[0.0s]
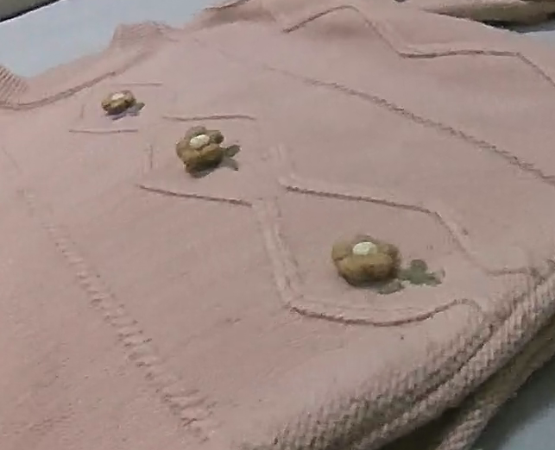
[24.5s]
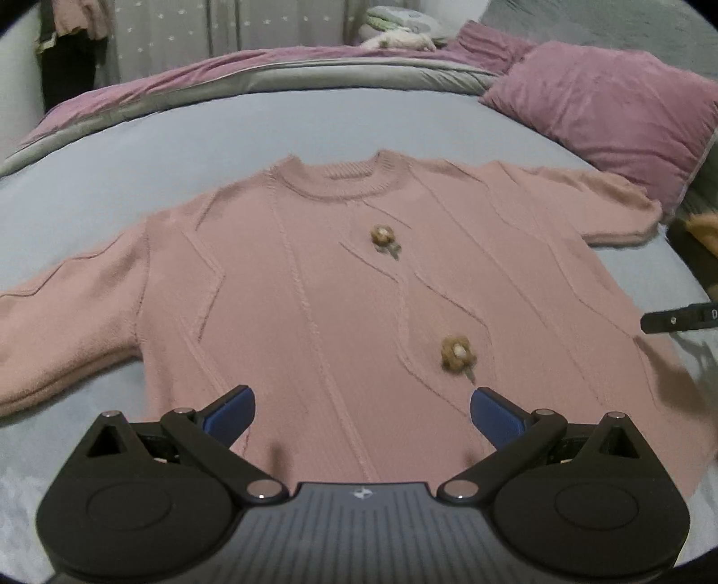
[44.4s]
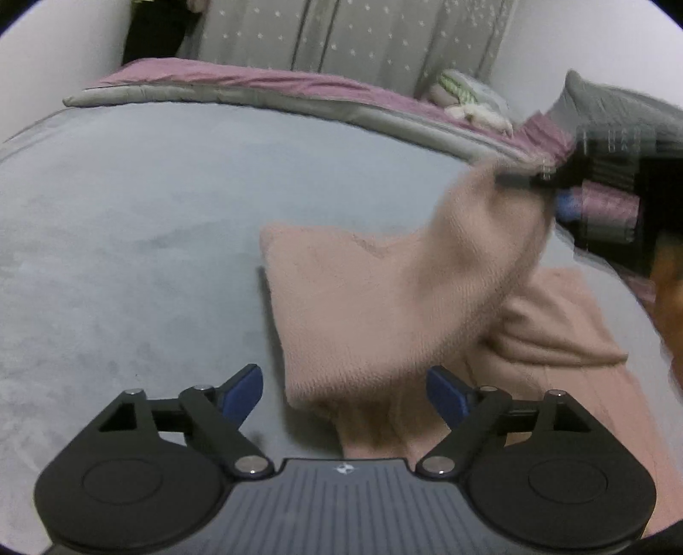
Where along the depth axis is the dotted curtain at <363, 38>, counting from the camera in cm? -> 163.5
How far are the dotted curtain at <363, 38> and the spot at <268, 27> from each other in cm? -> 65.2
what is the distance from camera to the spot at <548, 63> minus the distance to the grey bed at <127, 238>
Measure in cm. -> 102.6
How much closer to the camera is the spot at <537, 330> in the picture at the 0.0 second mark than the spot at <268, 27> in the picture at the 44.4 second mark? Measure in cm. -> 134.4
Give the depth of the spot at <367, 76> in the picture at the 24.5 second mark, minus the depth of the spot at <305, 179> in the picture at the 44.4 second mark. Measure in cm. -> 29.9
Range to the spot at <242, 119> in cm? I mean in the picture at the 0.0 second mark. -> 35.8
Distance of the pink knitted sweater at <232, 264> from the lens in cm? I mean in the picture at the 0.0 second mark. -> 24.8
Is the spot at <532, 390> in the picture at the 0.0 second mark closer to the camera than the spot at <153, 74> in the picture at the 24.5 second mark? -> yep
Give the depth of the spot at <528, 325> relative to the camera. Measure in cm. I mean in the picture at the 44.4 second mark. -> 29.6
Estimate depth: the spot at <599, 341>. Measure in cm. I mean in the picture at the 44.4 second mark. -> 34.3
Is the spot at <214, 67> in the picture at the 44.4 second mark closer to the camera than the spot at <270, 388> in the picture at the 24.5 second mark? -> nope
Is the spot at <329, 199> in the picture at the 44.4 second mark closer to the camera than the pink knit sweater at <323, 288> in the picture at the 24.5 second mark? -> nope
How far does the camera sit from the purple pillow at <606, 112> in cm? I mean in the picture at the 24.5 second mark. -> 46.5
